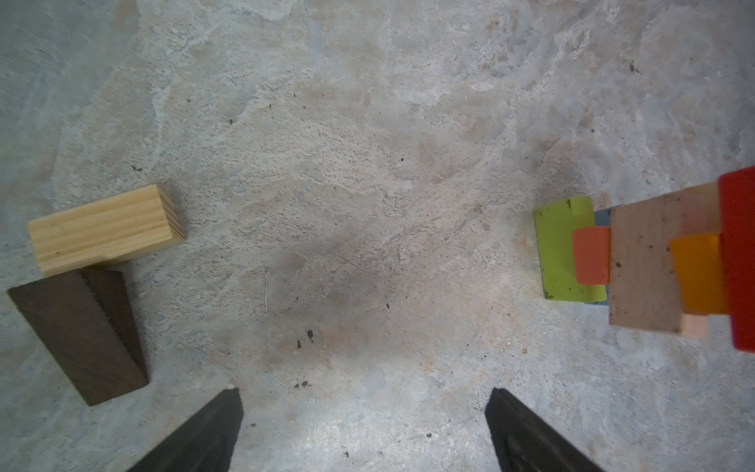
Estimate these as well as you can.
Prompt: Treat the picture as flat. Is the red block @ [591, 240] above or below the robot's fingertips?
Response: above

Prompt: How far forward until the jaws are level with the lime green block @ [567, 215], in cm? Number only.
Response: 9.3

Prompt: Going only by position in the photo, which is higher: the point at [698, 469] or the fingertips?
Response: the fingertips

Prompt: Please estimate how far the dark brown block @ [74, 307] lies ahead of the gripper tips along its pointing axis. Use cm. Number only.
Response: 4.0

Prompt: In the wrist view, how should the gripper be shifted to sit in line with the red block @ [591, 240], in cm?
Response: right by 12.8; up by 2.7

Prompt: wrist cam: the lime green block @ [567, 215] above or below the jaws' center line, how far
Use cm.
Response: up by 3.3

